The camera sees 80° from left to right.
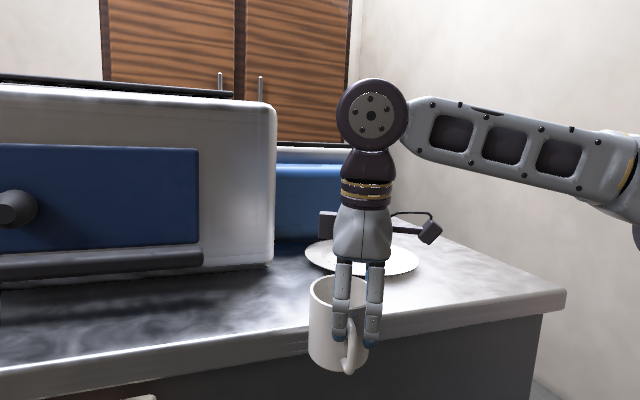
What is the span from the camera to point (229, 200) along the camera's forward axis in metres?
0.722

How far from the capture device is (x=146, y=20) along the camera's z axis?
6.205 feet

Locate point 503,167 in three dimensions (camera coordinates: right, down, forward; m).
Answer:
(0.185, -0.033, 0.383)

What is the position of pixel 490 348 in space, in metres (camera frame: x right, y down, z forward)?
(0.340, 0.296, 0.761)

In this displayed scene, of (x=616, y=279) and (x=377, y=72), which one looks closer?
(x=616, y=279)

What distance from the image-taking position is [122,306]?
60.8cm

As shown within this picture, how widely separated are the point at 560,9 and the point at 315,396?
2.017 metres

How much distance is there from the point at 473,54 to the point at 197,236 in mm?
2177

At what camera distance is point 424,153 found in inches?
15.46

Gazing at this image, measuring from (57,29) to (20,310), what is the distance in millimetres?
3037

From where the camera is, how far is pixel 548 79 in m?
1.842

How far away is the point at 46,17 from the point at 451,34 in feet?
9.428

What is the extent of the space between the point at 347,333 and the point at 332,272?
36.4cm

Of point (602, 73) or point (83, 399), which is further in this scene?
point (602, 73)

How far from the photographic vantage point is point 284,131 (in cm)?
224.1

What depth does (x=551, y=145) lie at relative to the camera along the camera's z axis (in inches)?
15.05

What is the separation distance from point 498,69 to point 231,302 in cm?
207.6

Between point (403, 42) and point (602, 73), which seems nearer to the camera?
point (602, 73)

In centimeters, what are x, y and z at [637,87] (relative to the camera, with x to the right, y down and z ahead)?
(124.1, -44.0, 149.1)

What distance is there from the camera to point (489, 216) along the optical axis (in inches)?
86.73

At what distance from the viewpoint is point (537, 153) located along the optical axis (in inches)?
14.78

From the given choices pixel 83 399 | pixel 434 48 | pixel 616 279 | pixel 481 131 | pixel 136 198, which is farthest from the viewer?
pixel 434 48

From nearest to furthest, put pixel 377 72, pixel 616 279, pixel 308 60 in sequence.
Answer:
pixel 616 279 → pixel 308 60 → pixel 377 72
